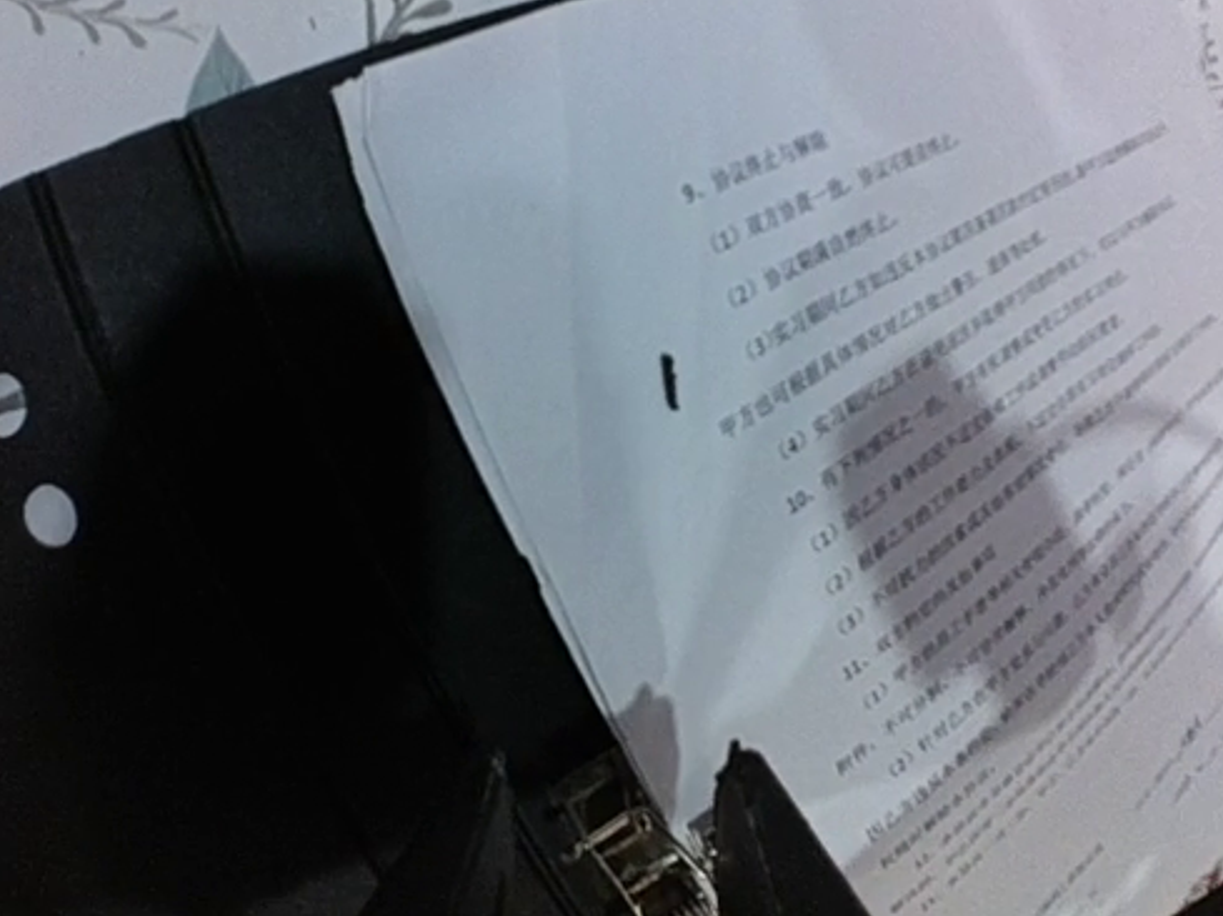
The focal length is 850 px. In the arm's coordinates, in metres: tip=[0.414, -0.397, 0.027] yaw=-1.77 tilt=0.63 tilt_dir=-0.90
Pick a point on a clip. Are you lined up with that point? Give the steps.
Clip: pixel (631, 862)
Where the gripper would land, going straight down: (613, 789)
Gap right in the picture ≈ -0.009 m (as if seen from straight overhead; perspective puts the point's pixel right of the landing spot)
Gap up in the picture ≈ 0.005 m (as if seen from straight overhead; perspective puts the point's pixel below the landing spot)
Picture right, in the arm's axes = (cos(yaw), sin(yaw)) = (cos(-1.77), sin(-1.77)) = (-0.198, -0.980)
Picture up, in the arm's axes = (-sin(yaw), cos(yaw)) = (0.980, -0.198)
Move = gap right · picture right + gap up · picture up = -0.009 · (-0.198, -0.980) + 0.005 · (0.980, -0.198) = (0.007, 0.008) m
New position = tip + move = (0.414, -0.397) + (0.007, 0.008) = (0.421, -0.389) m
Length of the move = √(0.007² + 0.008²) = 0.011 m
Lined up (within 0.02 m)? 0.011 < 0.02, so yes
